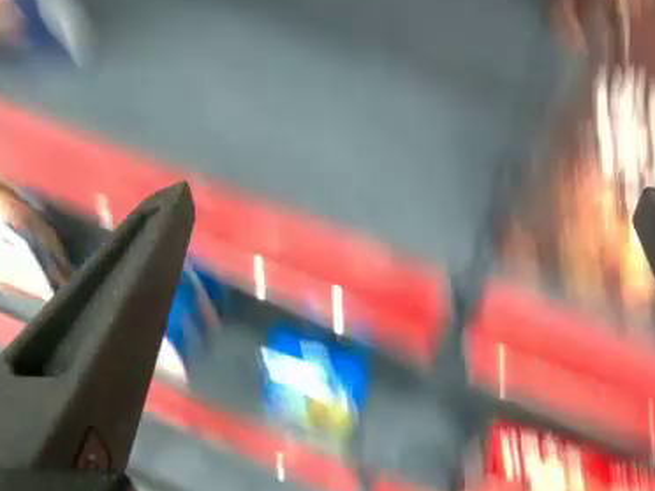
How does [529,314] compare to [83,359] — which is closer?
[83,359]

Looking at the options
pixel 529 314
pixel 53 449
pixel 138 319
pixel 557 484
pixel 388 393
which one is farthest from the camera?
pixel 388 393

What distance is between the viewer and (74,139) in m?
0.33

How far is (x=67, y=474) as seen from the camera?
6.6 cm

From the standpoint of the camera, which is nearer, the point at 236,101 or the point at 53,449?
the point at 53,449

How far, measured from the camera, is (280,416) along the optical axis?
592mm

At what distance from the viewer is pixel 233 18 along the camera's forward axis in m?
0.39

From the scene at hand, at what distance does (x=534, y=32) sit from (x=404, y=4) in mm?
104

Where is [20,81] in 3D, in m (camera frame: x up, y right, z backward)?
(0.096, -0.178, -0.342)

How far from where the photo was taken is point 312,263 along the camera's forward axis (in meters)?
0.34

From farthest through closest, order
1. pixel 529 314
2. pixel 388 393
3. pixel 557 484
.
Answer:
1. pixel 388 393
2. pixel 557 484
3. pixel 529 314

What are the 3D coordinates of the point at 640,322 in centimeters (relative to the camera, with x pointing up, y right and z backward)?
(-4.2, 16.8, -29.5)

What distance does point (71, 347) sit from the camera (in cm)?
8.6

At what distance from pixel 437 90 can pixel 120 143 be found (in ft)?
0.67

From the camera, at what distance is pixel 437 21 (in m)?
0.42

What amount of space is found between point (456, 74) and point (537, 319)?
0.18 meters

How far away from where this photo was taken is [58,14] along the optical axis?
1.231 ft

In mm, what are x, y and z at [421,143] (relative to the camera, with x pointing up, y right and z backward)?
(65, 59, -354)

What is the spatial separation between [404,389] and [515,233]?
14.59 inches

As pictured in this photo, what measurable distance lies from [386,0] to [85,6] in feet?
0.69

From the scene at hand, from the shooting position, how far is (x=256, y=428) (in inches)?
23.68
